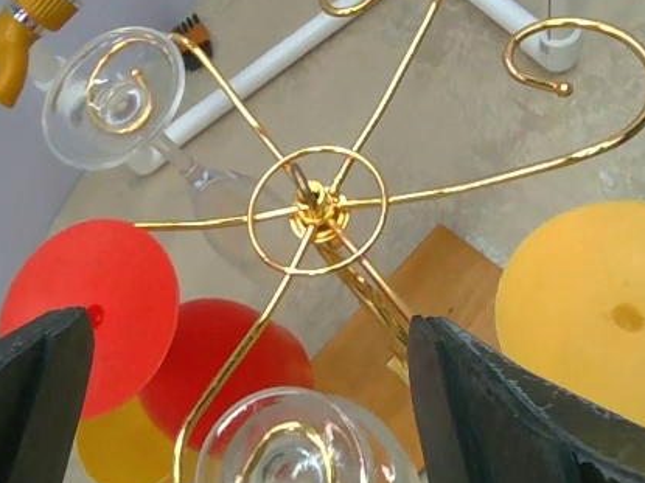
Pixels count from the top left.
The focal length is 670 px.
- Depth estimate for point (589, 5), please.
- 0.635 meters
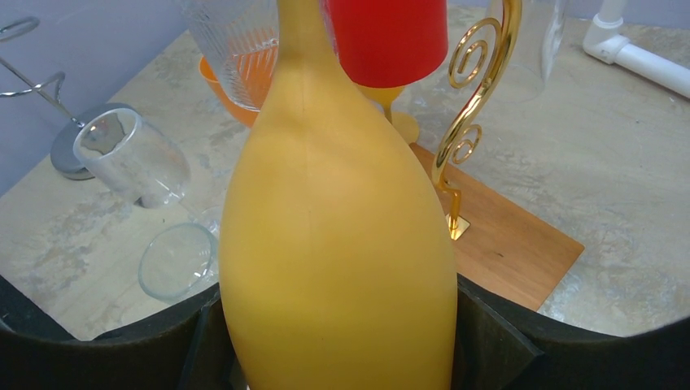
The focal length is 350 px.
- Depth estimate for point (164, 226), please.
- 0.457 meters
